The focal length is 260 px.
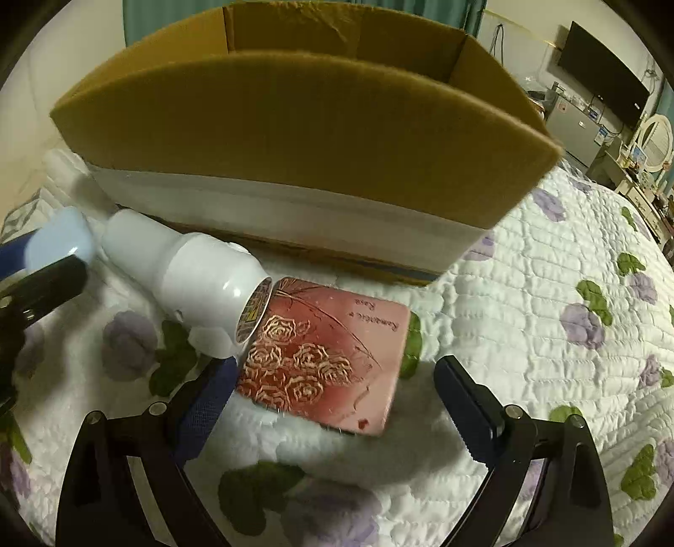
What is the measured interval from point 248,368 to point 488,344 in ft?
0.402

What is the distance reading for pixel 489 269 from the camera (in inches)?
5.62

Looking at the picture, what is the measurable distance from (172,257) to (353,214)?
0.255 ft

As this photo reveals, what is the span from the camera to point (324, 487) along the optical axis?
3.46 inches

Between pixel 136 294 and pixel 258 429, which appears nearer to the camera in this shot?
pixel 258 429

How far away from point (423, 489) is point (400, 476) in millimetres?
14

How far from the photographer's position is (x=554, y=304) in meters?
0.131

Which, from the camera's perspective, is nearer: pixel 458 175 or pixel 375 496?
pixel 458 175

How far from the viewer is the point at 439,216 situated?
8.2 centimetres

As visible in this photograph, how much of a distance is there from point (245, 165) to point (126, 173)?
2.70 inches

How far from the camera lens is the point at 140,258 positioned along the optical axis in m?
0.098

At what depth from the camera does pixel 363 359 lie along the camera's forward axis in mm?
113

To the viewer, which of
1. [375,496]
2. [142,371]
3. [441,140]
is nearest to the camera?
[441,140]

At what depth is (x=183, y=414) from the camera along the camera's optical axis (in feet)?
0.210

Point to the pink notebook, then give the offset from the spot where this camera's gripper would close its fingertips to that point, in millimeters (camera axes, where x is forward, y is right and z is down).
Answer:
(337,362), offset (-17, -1, -1)

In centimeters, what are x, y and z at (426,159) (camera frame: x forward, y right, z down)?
(6.3, 2.5, -3.4)

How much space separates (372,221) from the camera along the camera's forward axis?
0.093 m

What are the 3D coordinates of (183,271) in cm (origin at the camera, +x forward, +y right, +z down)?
(9.4, -6.3, -0.5)
